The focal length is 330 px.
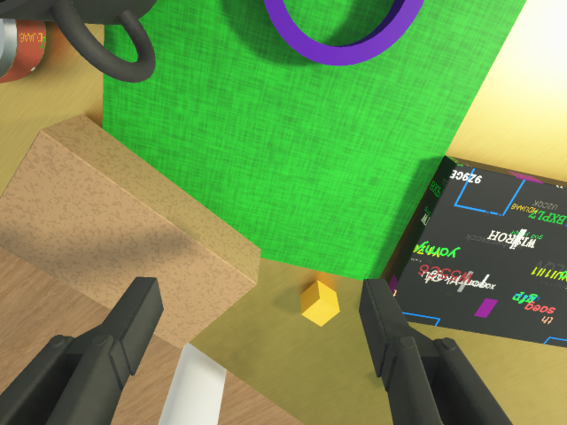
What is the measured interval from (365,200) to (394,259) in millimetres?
72

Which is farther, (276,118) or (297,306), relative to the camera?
(297,306)

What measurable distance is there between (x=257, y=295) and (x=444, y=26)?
0.270 metres

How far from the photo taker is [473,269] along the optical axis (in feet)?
0.944

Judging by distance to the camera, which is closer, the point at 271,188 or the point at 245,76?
the point at 245,76

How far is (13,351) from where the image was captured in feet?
5.533

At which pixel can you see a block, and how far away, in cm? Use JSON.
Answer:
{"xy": [319, 303], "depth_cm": 30.1}

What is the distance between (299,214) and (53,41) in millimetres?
216

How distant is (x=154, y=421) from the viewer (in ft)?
6.503

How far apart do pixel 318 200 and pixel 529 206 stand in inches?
6.50

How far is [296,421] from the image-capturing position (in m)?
1.973

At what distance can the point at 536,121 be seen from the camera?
0.813 feet

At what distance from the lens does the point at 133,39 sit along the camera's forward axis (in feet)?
0.638

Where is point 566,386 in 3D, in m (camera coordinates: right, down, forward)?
(0.343, 0.211, 0.398)

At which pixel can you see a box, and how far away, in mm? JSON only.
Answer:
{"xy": [122, 228], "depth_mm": 235}

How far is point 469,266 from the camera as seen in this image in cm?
28.6

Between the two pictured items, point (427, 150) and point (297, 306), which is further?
point (297, 306)

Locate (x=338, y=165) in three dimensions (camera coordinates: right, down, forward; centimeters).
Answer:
(4.4, -3.8, 26.4)

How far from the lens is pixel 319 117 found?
246mm
